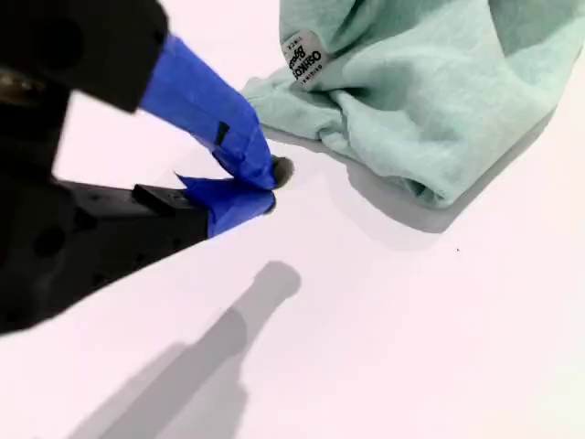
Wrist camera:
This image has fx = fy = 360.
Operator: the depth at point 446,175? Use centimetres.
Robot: Approx. 15.7 cm.
